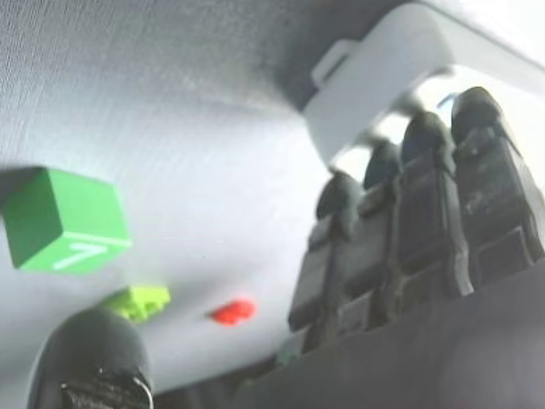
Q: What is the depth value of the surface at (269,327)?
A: 58.7 centimetres
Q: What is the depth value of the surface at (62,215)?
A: 16.9 centimetres
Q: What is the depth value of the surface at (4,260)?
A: 22.5 centimetres
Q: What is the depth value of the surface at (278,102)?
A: 19.0 centimetres
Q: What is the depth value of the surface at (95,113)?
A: 16.4 centimetres
